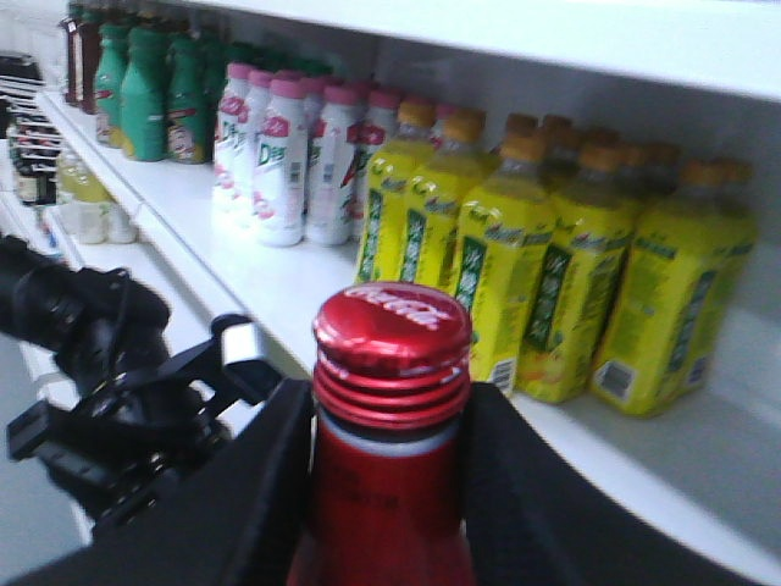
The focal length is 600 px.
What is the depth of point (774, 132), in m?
0.49
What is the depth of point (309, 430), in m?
0.10
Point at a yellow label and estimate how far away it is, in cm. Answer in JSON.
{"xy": [581, 265], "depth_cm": 45.0}
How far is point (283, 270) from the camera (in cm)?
67.4
